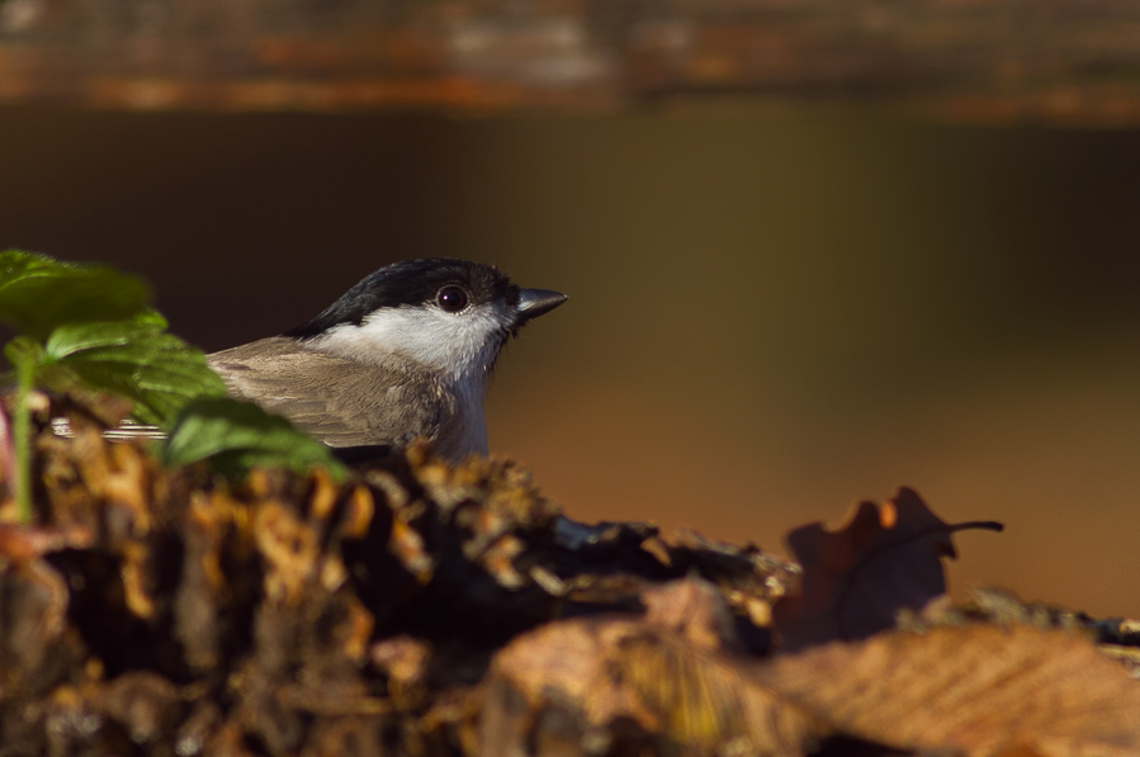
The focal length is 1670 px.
depth reading for the oak leaf at <865, 571>: 219 mm
